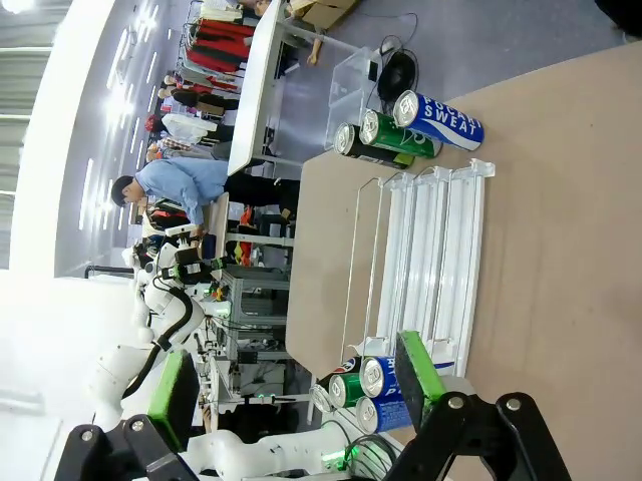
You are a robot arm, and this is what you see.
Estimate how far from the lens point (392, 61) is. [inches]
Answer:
about 88.5 inches
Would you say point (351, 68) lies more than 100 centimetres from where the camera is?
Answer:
yes
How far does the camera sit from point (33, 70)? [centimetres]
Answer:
about 321.2 centimetres
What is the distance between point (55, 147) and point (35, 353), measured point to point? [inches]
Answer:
about 94.1 inches
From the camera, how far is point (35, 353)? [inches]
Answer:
about 127.6 inches
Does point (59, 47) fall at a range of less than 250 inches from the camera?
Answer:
yes
